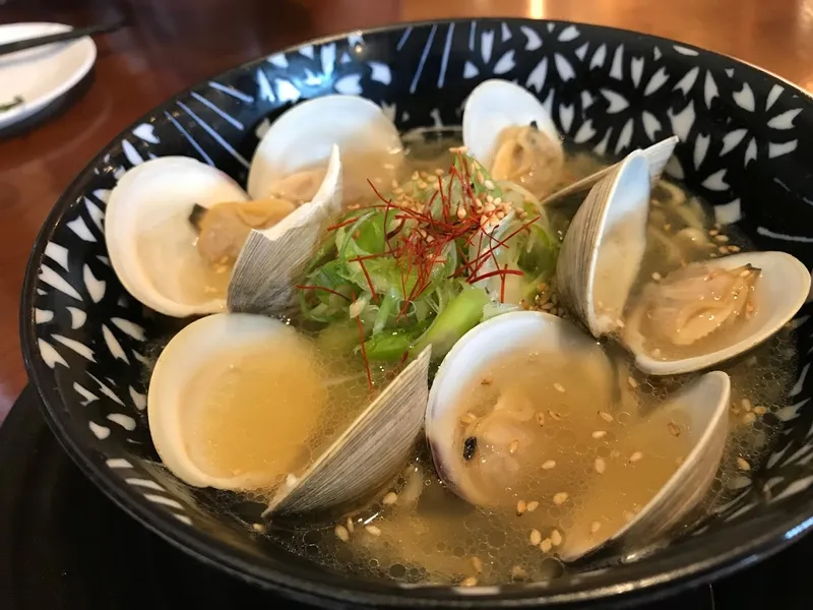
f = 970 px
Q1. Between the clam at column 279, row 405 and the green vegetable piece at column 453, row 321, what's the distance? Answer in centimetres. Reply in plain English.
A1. The distance from the clam at column 279, row 405 to the green vegetable piece at column 453, row 321 is 5.2 centimetres.

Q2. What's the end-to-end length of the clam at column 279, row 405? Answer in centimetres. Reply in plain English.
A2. Lengthwise, the clam at column 279, row 405 comes in at around 7.1 centimetres.

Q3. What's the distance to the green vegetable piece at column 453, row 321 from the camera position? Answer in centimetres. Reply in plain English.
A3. The range from the camera to the green vegetable piece at column 453, row 321 is 25.9 centimetres.

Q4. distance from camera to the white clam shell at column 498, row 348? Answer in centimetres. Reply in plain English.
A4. The white clam shell at column 498, row 348 has a depth from the camera of 25.9 centimetres.

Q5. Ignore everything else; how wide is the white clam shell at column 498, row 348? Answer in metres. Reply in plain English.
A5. The physical width of the white clam shell at column 498, row 348 comes out to 0.049 metres.

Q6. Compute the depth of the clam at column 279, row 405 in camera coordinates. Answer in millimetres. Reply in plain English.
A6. The range from the camera to the clam at column 279, row 405 is 261 millimetres.

